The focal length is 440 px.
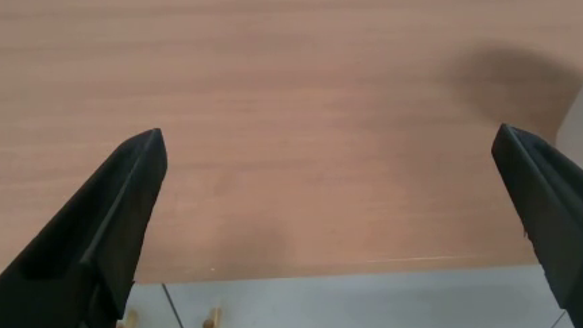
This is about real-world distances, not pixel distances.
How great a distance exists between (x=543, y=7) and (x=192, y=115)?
520mm

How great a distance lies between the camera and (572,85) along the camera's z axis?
0.485m

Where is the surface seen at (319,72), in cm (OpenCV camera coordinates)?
(3.1, -10.4, 50.0)

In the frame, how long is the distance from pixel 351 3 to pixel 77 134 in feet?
1.349

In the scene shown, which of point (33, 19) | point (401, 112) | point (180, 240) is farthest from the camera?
point (33, 19)

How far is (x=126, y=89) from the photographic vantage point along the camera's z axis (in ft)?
1.545

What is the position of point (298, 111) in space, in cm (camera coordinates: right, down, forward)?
(0.7, -5.3, 44.5)

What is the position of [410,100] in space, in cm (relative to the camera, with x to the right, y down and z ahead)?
(12.5, -6.6, 45.9)

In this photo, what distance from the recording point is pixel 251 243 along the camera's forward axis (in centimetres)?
32.2

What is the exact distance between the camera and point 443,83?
0.483 metres

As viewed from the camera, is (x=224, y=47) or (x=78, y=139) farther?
(x=224, y=47)

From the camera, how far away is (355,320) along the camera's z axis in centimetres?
40.3

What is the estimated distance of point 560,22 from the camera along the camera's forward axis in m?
0.589

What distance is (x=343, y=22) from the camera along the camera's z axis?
590mm

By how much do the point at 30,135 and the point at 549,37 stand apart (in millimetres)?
612

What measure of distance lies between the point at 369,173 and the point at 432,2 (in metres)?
0.377

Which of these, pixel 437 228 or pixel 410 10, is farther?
pixel 410 10

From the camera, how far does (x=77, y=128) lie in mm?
421

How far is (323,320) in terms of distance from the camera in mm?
401

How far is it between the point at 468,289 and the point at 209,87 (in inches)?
12.62

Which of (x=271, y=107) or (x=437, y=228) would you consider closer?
(x=437, y=228)

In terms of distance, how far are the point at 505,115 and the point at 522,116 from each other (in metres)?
0.018

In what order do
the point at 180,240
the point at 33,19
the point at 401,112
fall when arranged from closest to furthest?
the point at 180,240 < the point at 401,112 < the point at 33,19
